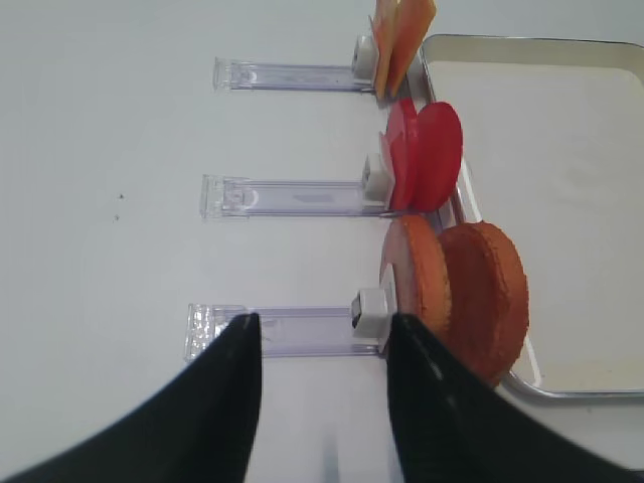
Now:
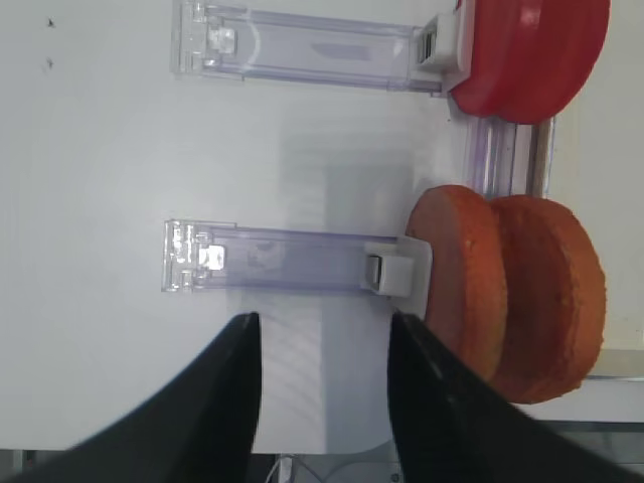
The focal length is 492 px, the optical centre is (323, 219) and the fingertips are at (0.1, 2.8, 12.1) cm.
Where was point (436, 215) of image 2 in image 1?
[391, 243]
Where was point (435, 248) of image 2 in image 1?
[394, 266]
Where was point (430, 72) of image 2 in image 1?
[375, 200]
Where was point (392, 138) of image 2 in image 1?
[357, 243]
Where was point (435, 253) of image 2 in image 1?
[395, 269]
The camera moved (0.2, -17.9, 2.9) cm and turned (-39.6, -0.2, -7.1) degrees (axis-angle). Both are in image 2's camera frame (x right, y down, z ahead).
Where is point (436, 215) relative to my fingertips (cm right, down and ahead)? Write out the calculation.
Match in image 1: (391, 243)
Lens distortion: small
With the camera's turn undone = (391, 243) rotated by (39.6, 0.2, 7.1) degrees = (430, -136)
Disparity in y = -136 - 215 = -351 px
Pixels from centre = -136 - 219 = -355 px
Depth = (focal length × move down - pixels from centre × move ahead) / disparity = (492 × (-17.9) - (-355) × 2.9) / (-351) = (-8806.8 - (-1029.5)) / (-351) = -7777.3 / (-351) = 22.2 cm
Right of the camera = (x - centre x) × depth / focal length = (436 - 323) × 22.2 / 492 = 5.1 cm
Down from the camera = (y - centre y) × depth / focal length = (215 - 219) × 22.2 / 492 = -0.2 cm
Offset = (right, down, depth) - fingertips = (5.1, -0.2, 22.2) - (0.1, 2.8, 12.1) = (5.0, -3.0, 10.1) cm
Would closing now pinch that exact spot? no
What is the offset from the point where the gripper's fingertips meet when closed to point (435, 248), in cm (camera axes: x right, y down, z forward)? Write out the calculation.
Match in image 1: (394, 266)
Lens distortion: small
With the camera's turn undone = (394, 266) rotated by (39.6, 0.2, 7.1) degrees = (427, -102)
Disparity in y = -102 - 248 = -350 px
Pixels from centre = -102 - 219 = -321 px
Depth = (focal length × move down - pixels from centre × move ahead) / disparity = (492 × (-17.9) - (-321) × 2.9) / (-350) = (-8806.8 - (-930.9)) / (-350) = -7875.9 / (-350) = 22.5 cm
Right of the camera = (x - centre x) × depth / focal length = (435 - 323) × 22.5 / 492 = 5.1 cm
Down from the camera = (y - centre y) × depth / focal length = (248 - 219) × 22.5 / 492 = 1.3 cm
Offset = (right, down, depth) - fingertips = (5.1, 1.3, 22.5) - (0.1, 2.8, 12.1) = (5.0, -1.5, 10.4) cm
Would closing now pinch that exact spot? no
